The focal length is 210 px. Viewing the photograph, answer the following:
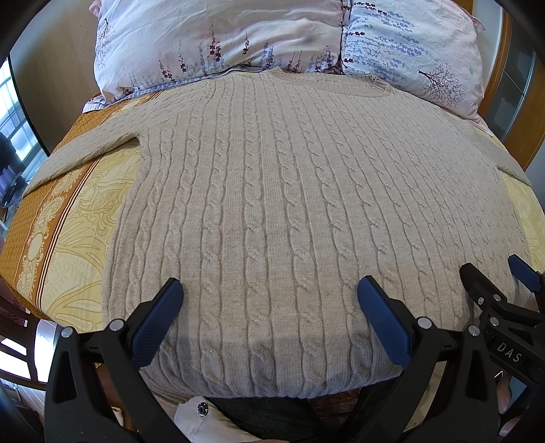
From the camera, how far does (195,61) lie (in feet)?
0.886

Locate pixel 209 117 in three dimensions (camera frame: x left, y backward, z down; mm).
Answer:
(68, -203, -115)

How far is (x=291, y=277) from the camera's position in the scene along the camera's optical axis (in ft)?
0.363

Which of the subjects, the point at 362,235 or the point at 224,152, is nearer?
the point at 362,235

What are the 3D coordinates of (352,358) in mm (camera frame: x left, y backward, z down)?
(-42, -86, 70)

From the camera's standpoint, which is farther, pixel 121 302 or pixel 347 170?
pixel 347 170

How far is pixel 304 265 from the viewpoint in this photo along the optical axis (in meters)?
0.114

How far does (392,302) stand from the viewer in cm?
7.7

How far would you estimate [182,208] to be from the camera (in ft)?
0.442

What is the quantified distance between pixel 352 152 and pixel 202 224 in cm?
14.0

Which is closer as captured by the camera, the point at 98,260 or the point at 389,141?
the point at 98,260

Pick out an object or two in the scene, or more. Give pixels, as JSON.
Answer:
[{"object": "beige cable-knit sweater", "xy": [273, 191]}]

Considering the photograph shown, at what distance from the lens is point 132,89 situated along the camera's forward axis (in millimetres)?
306

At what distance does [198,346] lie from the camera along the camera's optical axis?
3.54 inches

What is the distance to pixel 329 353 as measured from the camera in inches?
3.47

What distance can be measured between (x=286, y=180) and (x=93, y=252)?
16.4cm

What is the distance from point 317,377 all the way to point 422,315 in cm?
7.0

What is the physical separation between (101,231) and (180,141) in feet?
0.362
